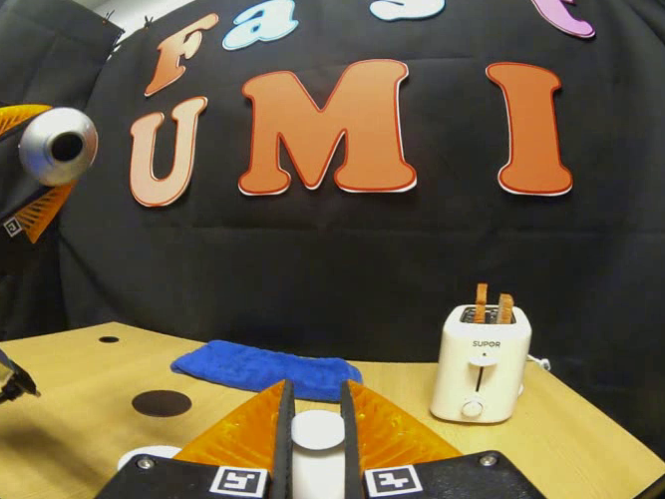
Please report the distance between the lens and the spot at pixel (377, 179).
about 56.0 centimeters

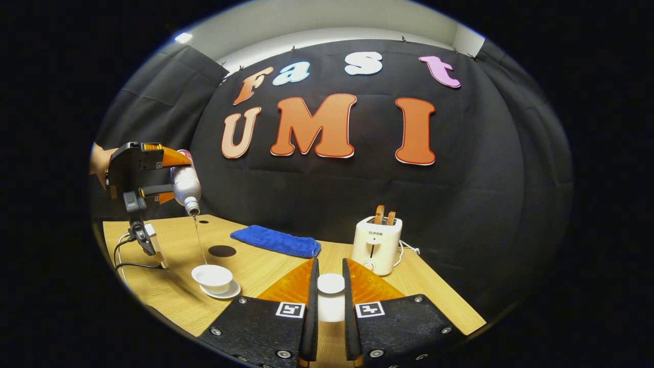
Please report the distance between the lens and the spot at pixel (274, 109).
about 67.7 centimeters

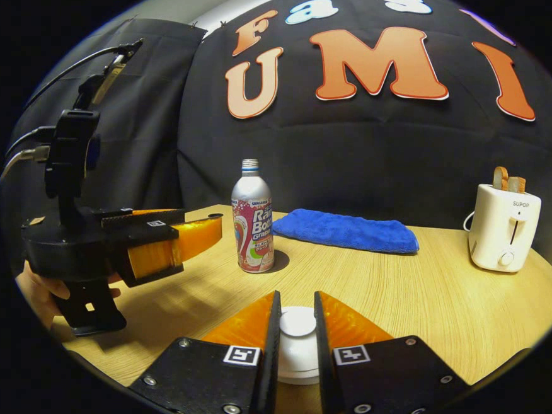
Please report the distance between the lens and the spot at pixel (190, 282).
about 28.8 centimeters

